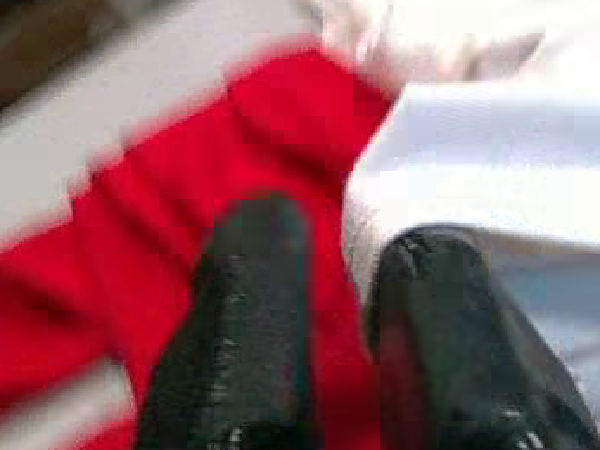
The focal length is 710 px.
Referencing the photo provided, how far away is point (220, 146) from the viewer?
0.35m

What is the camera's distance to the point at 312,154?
317mm

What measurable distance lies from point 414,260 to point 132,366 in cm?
23.2

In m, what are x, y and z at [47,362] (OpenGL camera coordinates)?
(-0.119, -0.065, -0.332)

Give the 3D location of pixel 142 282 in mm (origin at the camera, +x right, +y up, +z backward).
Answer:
(-71, -26, -316)

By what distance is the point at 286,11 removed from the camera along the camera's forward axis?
1.631ft

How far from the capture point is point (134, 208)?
0.34 metres

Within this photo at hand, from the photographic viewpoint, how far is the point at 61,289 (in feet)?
1.10

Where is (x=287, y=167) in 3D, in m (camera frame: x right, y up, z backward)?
(-0.006, 0.027, -0.327)

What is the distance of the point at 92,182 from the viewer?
378 mm

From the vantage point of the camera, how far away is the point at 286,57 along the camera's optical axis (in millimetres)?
386

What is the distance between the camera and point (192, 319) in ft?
0.24

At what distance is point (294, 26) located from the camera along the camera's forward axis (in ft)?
1.56
